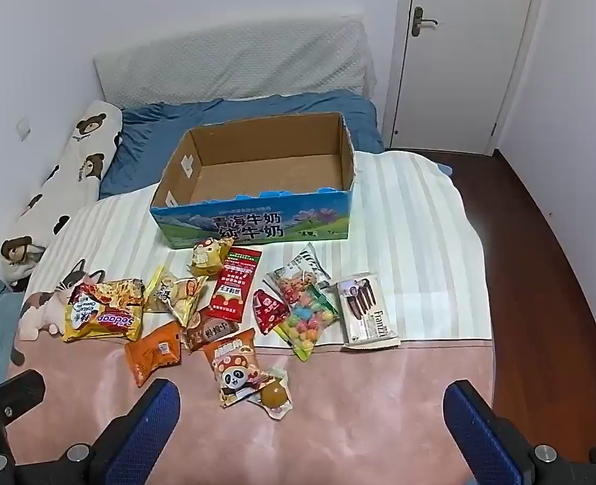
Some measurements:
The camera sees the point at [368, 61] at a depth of 153.8 cm.
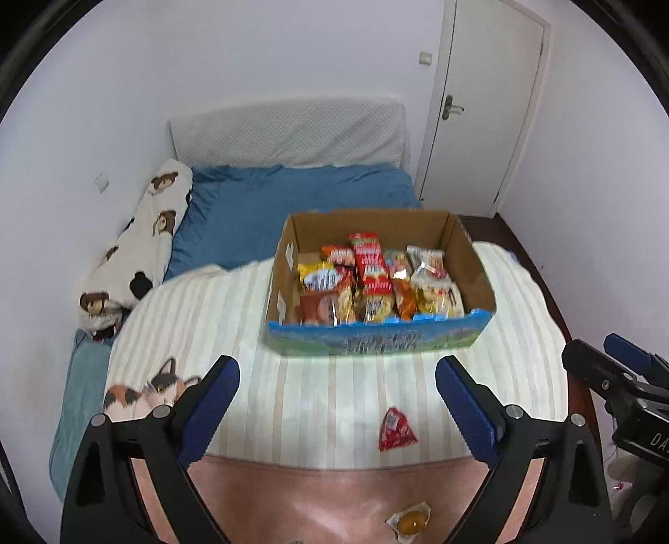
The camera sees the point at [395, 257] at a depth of 48.0 cm.
